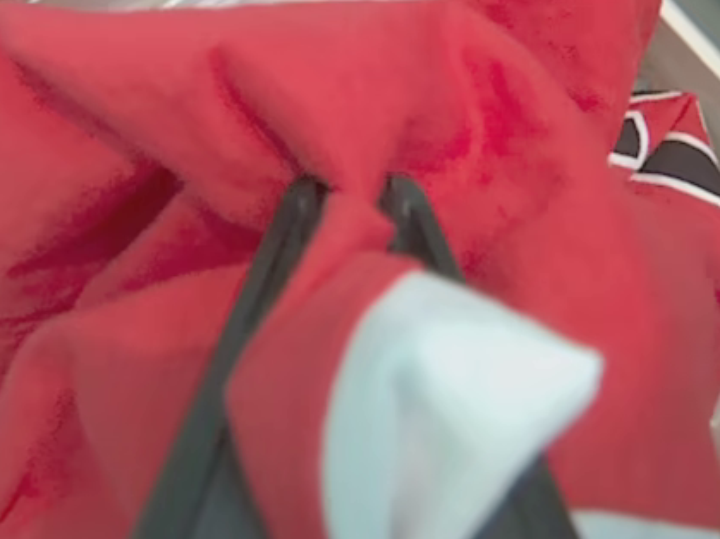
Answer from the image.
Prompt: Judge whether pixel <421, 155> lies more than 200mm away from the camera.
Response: No

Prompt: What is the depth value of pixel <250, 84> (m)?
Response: Around 0.103m.

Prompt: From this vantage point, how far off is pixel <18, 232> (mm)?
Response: 124mm or so.

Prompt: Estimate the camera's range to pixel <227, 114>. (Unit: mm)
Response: 105mm from the camera.

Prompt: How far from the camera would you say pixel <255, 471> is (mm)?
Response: Pixel <255, 471> sits about 70mm away.

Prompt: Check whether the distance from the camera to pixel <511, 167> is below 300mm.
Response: Yes

